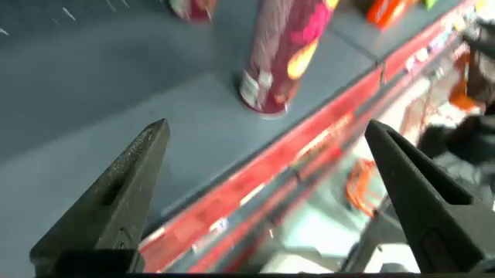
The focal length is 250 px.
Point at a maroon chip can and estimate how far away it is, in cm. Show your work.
Location: (193, 11)
Endpoints: (173, 11), (212, 11)
Span in pixels = 212 - 173 = 39 px
True span ≈ 5.3 cm
Depth = focal length · true span / span in pixels = 250 · 5.3 / 39 = 34.0 cm
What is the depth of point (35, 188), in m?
0.192
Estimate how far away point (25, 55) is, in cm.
25.2
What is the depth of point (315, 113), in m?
0.312
